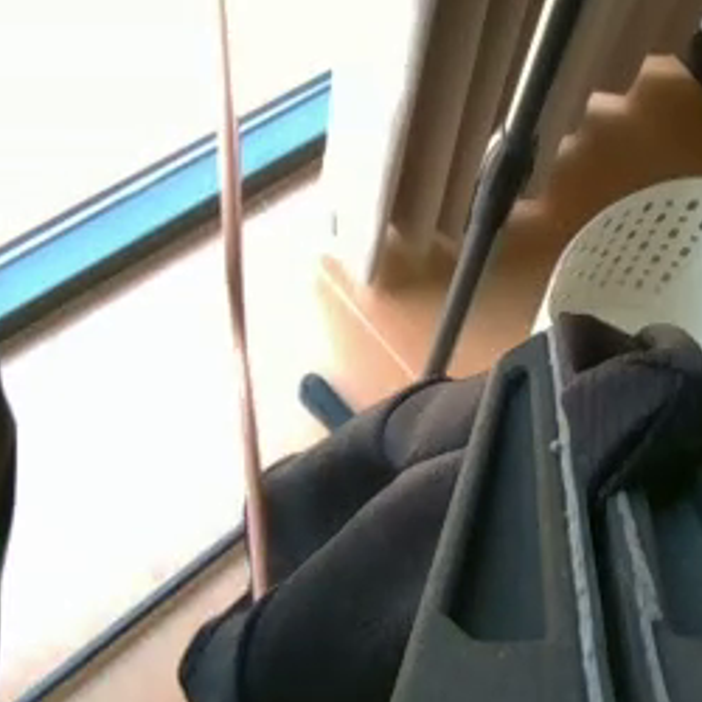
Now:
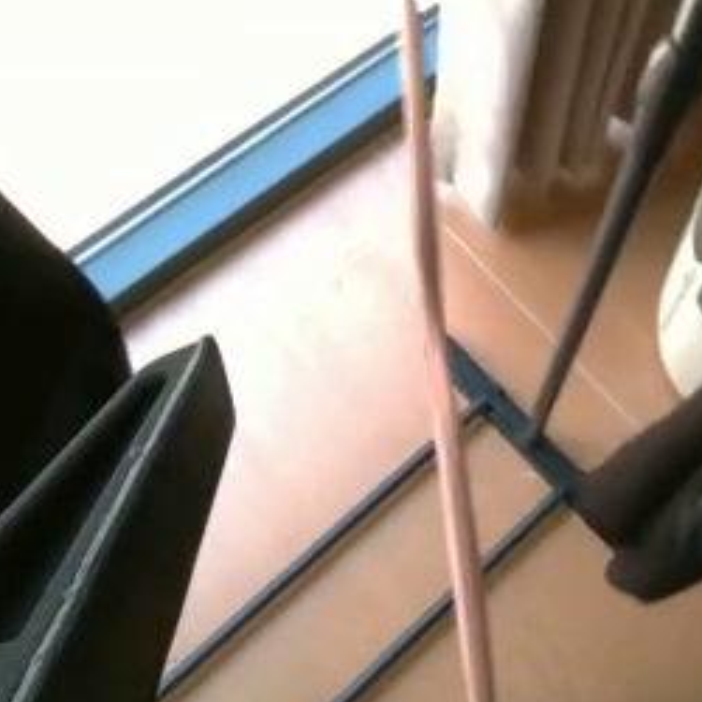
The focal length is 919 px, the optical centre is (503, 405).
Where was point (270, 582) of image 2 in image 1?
[130, 609]
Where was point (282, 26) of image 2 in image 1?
[179, 75]
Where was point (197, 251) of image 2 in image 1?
[79, 282]
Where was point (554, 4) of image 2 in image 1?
[432, 81]
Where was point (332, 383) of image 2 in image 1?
[206, 417]
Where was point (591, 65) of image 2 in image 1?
[467, 138]
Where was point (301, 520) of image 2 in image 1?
[166, 550]
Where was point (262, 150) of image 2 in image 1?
[151, 190]
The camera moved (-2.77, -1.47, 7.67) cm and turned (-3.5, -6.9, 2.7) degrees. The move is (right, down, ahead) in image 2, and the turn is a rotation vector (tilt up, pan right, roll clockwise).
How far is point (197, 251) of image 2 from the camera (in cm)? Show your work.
Match in image 1: (79, 282)
Lens distortion: small
With the camera's turn undone = (79, 282) rotated by (3.5, 6.9, -2.7) degrees = (197, 248)
Shift in y = 248 - 251 = -3 px, too small to triangulate
Depth ≈ 126.2 cm
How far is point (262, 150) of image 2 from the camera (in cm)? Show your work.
Match in image 1: (151, 190)
Lens distortion: small
With the camera's turn undone = (151, 190) rotated by (3.5, 6.9, -2.7) degrees = (258, 153)
Shift in x = 258 - 262 = -4 px, too small to triangulate
Depth ≈ 129.5 cm
